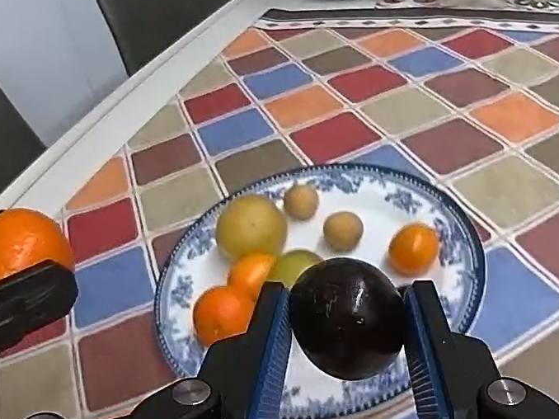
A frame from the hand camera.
### So which is further, the plate or the dark fruit?
the plate

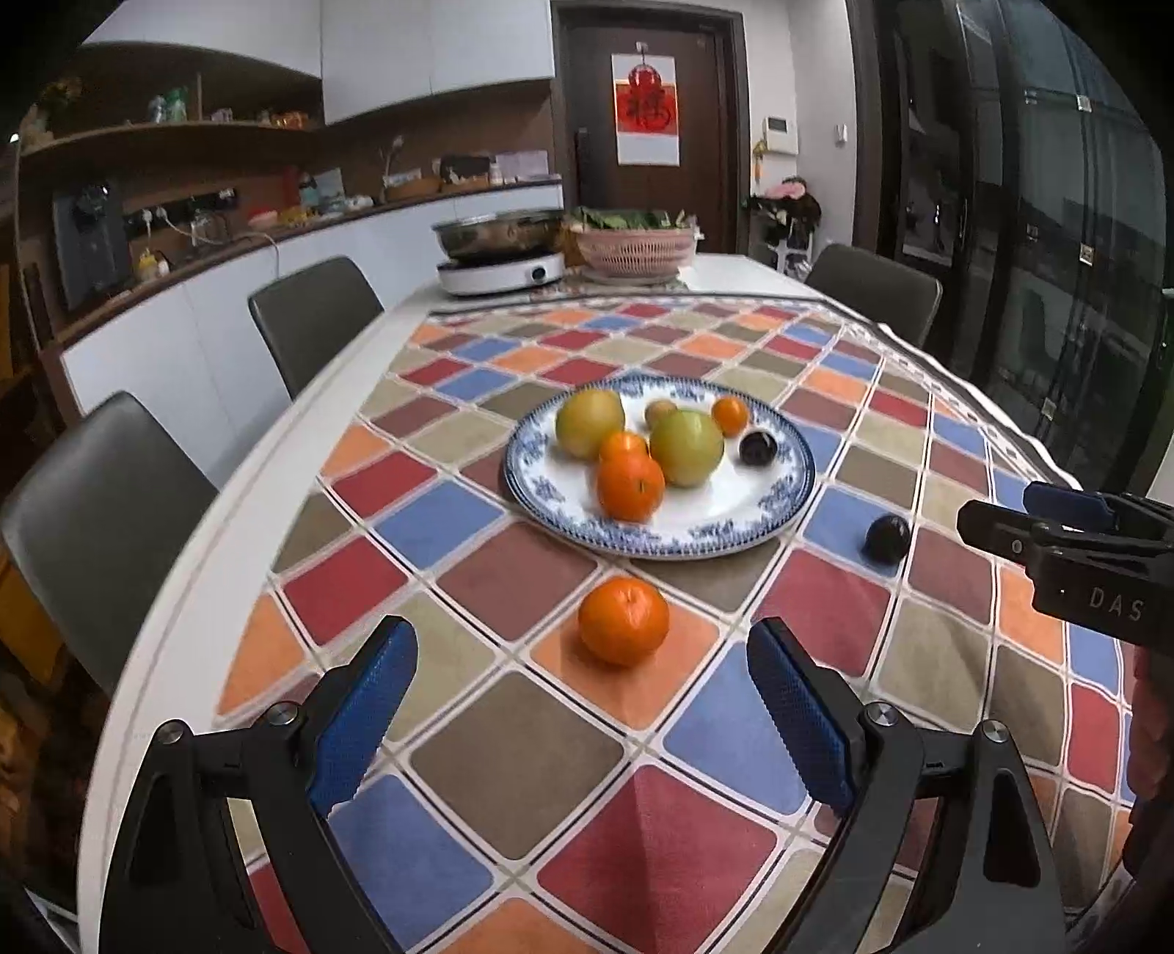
### So which is further, the loose orange or the green apple?
the green apple

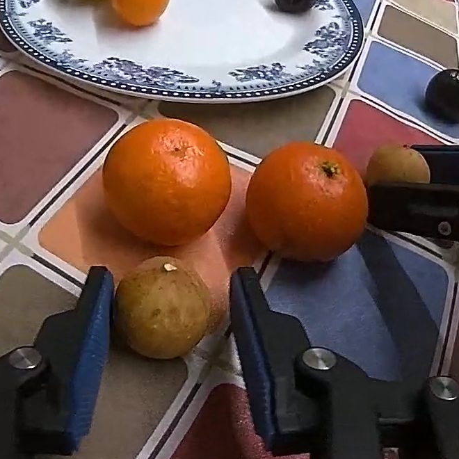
### So which is further, the blue-rimmed plate or the small brown fruit?
the blue-rimmed plate

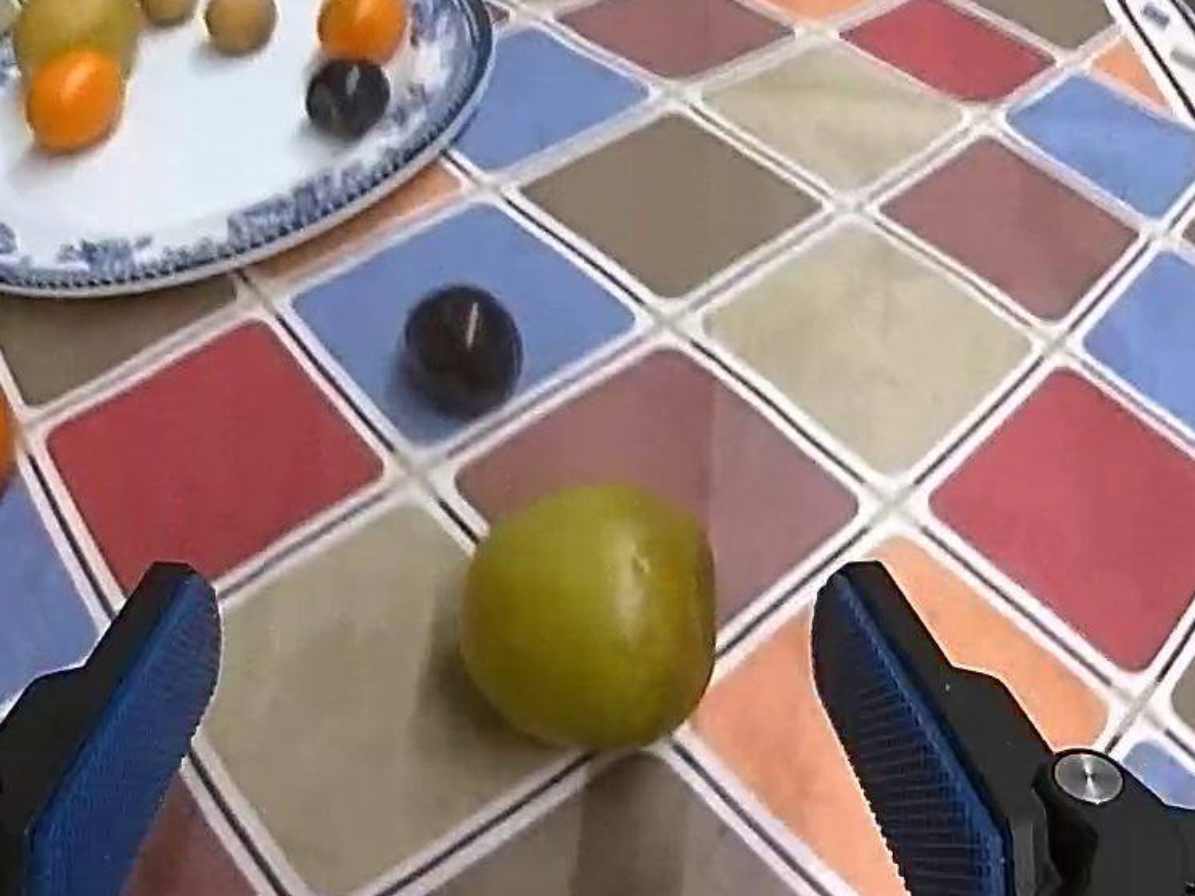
### So which is further, the dark plum or the green pear?
the dark plum

